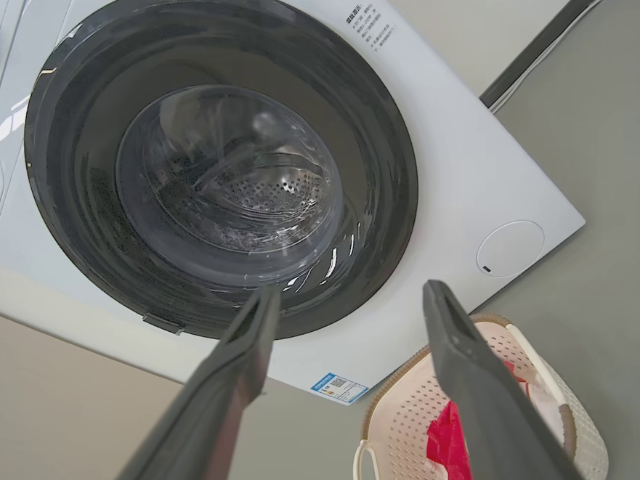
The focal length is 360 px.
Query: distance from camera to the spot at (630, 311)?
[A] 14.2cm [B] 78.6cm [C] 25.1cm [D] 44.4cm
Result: D
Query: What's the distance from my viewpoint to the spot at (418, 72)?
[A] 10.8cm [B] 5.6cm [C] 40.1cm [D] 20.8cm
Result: C
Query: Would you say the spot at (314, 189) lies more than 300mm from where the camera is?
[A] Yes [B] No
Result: A
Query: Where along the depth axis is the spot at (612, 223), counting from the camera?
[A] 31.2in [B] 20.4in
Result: B
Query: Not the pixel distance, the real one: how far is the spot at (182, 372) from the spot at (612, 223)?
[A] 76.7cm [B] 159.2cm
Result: B
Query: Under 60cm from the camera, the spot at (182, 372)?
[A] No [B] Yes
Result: A
